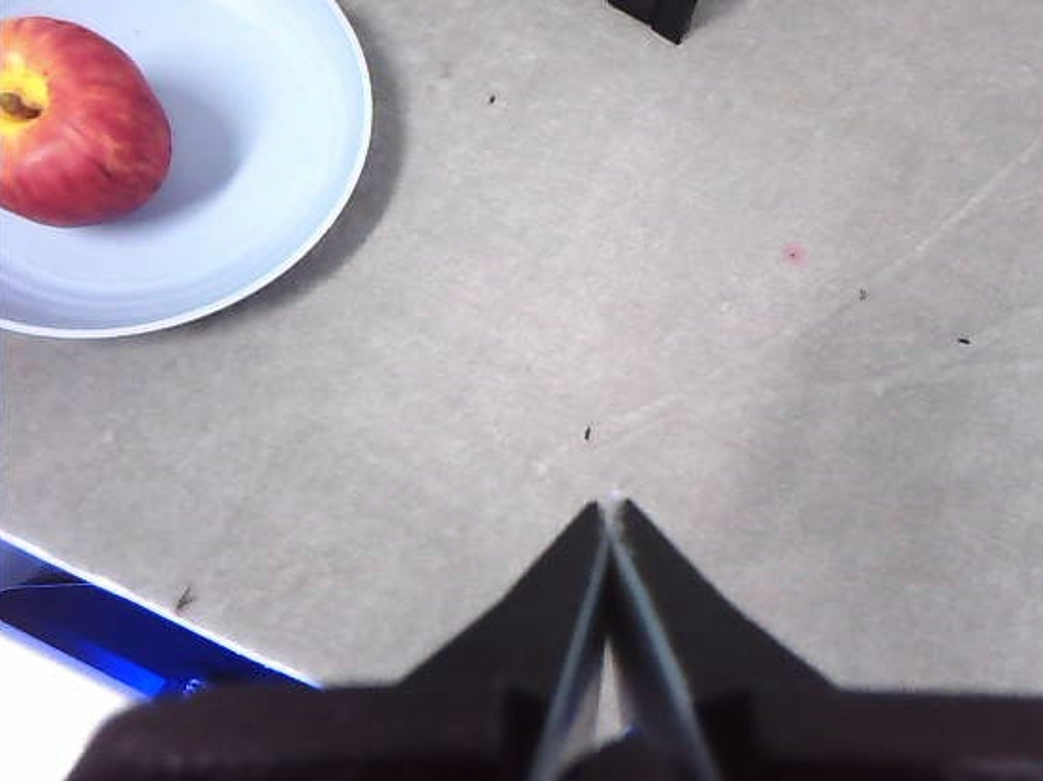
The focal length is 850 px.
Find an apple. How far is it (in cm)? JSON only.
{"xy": [74, 117], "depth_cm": 28.9}
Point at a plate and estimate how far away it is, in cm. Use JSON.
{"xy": [262, 138], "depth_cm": 37.2}
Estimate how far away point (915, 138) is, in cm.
43.8
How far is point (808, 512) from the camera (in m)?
0.368
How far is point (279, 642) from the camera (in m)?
0.317
